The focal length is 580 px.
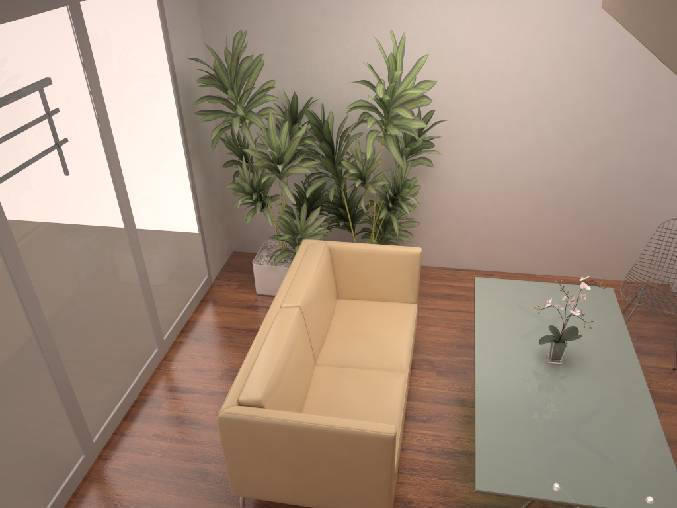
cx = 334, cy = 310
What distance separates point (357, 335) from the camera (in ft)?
12.8

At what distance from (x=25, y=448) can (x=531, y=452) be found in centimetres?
255

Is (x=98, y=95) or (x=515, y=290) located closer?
(x=98, y=95)

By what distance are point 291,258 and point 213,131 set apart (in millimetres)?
1296

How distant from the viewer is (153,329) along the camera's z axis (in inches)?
165

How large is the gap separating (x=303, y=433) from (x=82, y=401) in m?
1.48

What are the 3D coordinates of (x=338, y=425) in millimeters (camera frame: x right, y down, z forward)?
(21, 537, 2729)

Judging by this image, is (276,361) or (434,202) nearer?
(276,361)

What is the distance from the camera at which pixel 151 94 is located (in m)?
3.89

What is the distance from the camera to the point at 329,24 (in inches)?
172

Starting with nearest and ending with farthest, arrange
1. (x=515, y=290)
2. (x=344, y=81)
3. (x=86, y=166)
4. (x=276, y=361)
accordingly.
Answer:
(x=276, y=361) → (x=86, y=166) → (x=515, y=290) → (x=344, y=81)

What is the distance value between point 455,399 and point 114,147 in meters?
2.71

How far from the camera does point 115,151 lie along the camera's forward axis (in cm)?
352

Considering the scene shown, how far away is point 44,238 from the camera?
297 centimetres

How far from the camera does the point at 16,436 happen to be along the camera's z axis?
2896 millimetres

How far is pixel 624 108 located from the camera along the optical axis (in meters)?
4.31

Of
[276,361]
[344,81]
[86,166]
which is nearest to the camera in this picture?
[276,361]

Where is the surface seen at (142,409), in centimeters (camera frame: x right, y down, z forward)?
(-131, 67, 398)

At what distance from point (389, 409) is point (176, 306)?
2.07m

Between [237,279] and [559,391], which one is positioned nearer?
[559,391]

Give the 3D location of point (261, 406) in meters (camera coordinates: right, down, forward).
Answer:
(-0.36, 0.47, 2.86)

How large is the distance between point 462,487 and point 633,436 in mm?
965

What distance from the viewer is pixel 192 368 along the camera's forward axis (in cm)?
431
